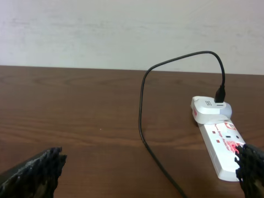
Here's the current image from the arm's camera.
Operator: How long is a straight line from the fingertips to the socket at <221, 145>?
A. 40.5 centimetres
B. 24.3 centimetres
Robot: B
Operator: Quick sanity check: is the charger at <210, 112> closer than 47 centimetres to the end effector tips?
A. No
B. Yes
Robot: B
